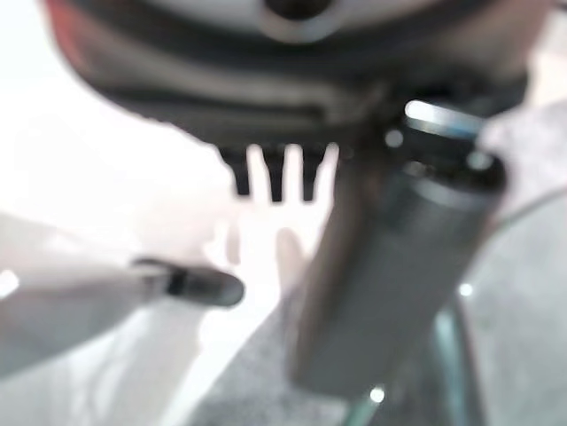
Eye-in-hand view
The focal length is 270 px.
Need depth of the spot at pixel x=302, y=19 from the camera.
The distance between the lens and the spot at pixel x=302, y=19 is 4.0 cm.
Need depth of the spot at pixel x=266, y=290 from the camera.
The distance between the lens and the spot at pixel x=266, y=290 is 48.4 cm.
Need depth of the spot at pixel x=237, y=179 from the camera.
The distance between the lens and the spot at pixel x=237, y=179 is 16.7 cm.
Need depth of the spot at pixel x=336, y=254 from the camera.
The distance between the lens and the spot at pixel x=336, y=254 is 6.8 cm.
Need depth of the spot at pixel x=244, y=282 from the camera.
The distance between the lens and the spot at pixel x=244, y=282 is 47.9 cm.
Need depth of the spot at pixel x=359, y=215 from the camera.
The distance between the lens and the spot at pixel x=359, y=215 is 6.0 cm.
